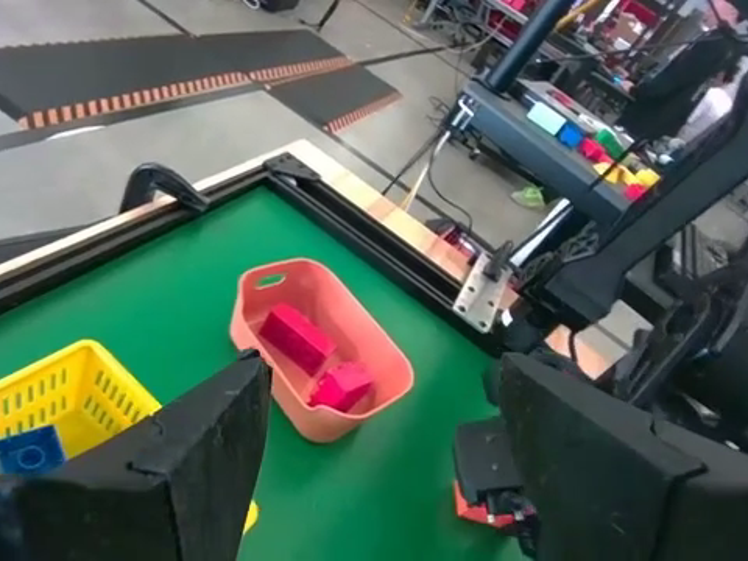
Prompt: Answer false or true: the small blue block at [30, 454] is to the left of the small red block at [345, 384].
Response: true

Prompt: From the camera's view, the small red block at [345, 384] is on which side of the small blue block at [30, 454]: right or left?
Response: right

